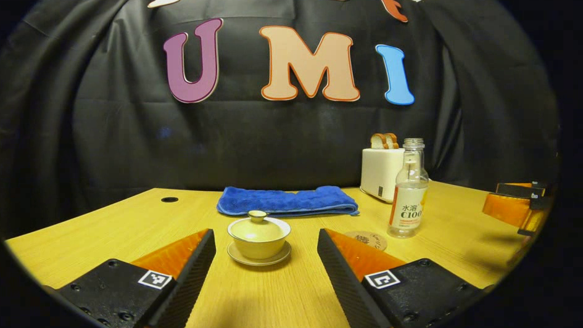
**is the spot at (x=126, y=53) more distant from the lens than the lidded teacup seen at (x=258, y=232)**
yep

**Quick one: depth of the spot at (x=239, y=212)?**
~0.42 m

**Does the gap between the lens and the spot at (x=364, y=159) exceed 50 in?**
nope

